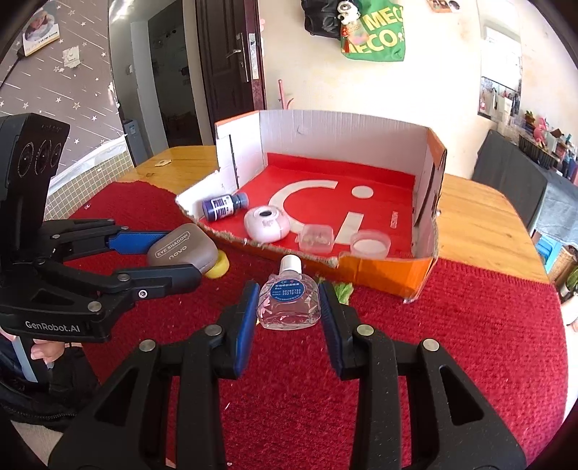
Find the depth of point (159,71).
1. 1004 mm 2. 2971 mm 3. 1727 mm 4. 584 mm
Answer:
2
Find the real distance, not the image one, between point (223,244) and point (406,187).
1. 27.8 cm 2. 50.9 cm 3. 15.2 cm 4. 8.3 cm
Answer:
1
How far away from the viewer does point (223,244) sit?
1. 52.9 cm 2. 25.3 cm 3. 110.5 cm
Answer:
2
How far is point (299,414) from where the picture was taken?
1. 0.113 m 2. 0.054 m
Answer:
1
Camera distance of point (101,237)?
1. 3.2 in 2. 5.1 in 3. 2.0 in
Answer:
2
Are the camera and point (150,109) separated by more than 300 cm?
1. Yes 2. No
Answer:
2
